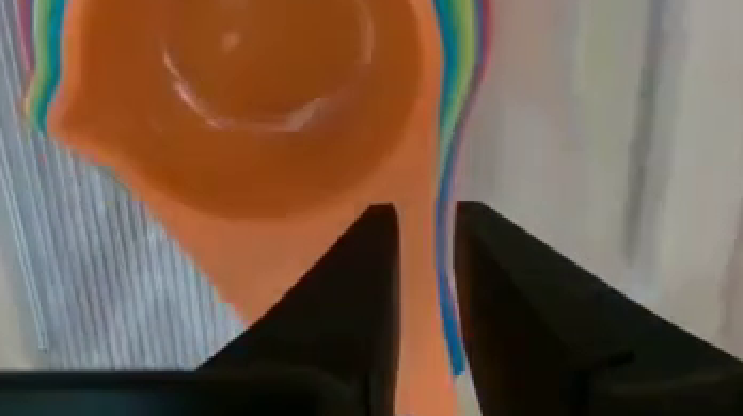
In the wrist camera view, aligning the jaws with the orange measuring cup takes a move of 3.3 cm left and 1.2 cm up.
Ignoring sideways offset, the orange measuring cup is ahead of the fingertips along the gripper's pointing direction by 3.4 cm.
